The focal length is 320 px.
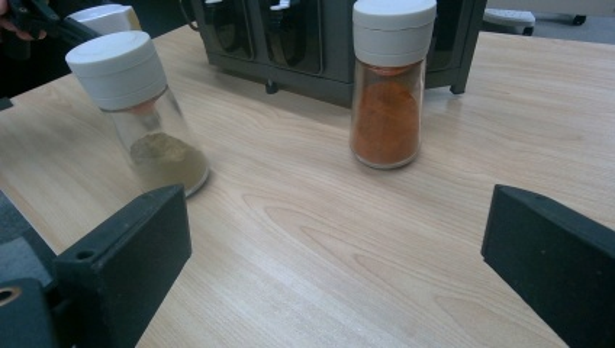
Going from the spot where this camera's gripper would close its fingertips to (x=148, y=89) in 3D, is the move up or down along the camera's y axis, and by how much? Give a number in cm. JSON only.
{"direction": "up", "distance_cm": 7.2}

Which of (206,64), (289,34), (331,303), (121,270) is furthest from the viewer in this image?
(206,64)

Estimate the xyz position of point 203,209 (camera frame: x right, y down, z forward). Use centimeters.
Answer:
(-9.5, 3.1, 29.1)

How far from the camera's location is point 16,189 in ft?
1.132

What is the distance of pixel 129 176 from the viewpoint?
1.114 feet

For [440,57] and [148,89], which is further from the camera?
[440,57]

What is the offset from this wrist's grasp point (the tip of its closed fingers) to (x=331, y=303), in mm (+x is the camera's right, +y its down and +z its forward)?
(8, 79, 102)

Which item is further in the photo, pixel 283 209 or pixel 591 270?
pixel 283 209

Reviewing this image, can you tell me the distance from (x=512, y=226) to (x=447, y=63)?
0.311m

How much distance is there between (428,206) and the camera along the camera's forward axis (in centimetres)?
26.6

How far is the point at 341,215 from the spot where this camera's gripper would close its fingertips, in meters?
0.160

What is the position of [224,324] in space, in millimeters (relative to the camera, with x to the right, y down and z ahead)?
(-56, 101, 214)

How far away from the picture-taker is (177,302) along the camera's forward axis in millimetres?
229

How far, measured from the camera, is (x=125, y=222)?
2.72 inches

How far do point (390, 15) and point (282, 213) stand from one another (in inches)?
6.86

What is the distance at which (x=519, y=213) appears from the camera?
0.270ft

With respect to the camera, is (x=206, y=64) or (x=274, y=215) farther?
(x=206, y=64)

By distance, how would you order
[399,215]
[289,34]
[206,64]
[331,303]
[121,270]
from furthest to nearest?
[206,64], [289,34], [399,215], [331,303], [121,270]

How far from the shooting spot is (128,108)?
231 mm

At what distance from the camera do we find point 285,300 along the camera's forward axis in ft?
0.720

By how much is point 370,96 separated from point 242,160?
15.3 centimetres

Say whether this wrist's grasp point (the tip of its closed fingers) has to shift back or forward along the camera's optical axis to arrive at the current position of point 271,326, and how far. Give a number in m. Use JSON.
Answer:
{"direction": "forward", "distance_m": 0.096}

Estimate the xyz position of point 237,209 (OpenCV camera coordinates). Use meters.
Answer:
(-0.063, 0.031, 0.287)

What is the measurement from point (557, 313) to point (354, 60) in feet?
0.966

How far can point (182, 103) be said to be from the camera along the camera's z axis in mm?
449

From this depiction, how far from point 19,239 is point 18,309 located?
461mm

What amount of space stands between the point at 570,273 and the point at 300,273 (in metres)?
0.181
